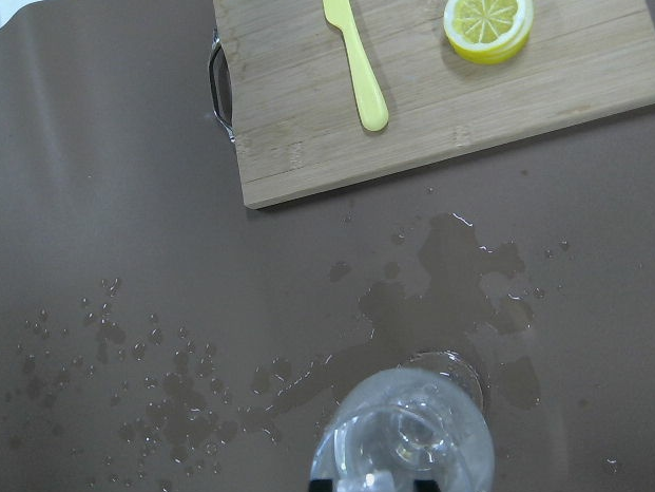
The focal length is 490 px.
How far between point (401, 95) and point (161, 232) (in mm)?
249

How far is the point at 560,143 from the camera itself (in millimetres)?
365

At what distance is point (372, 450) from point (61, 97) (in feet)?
1.639

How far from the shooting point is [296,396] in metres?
0.401

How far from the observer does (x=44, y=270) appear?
49.3cm

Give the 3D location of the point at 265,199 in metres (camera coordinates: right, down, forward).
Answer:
(-0.053, -0.040, 0.414)

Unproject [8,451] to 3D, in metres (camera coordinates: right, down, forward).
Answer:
(-0.313, 0.202, 0.480)

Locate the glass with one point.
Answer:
[415, 440]

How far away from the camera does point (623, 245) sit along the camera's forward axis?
344mm

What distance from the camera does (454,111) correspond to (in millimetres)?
375

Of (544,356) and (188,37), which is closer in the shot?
(544,356)

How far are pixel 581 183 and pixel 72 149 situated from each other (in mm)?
474

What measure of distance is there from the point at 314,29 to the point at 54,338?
1.256 ft

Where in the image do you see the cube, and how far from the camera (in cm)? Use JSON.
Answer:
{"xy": [373, 481], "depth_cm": 17.0}

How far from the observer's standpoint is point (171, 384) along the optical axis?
43.6 cm

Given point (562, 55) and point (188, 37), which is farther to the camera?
point (188, 37)

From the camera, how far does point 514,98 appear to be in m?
0.363

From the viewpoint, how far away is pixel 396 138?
386mm

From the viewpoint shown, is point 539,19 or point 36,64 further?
point 36,64
